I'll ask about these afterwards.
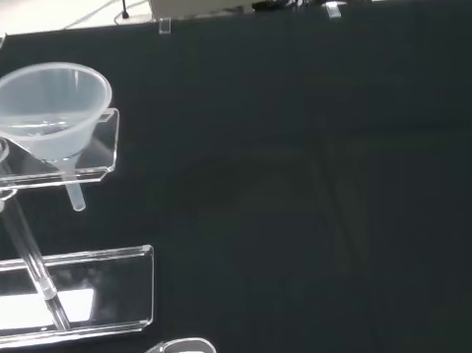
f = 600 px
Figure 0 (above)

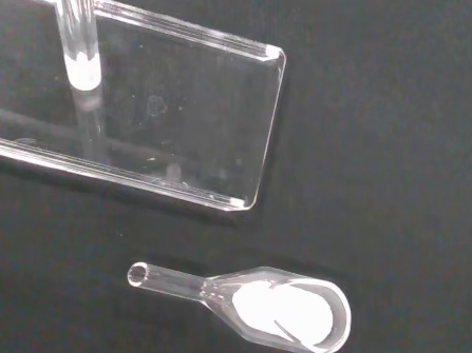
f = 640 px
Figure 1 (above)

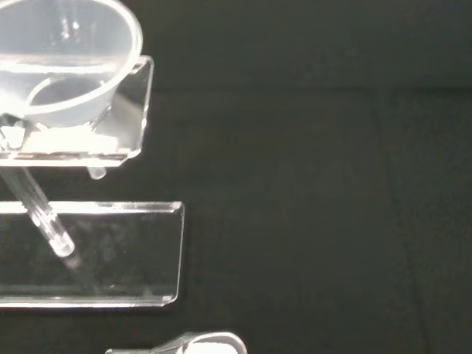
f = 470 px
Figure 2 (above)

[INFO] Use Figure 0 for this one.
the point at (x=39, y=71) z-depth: 460 mm
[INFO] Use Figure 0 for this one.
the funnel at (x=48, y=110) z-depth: 467 mm
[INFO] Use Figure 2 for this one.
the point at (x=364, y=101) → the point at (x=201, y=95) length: 182 mm
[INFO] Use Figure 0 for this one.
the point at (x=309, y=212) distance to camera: 648 mm
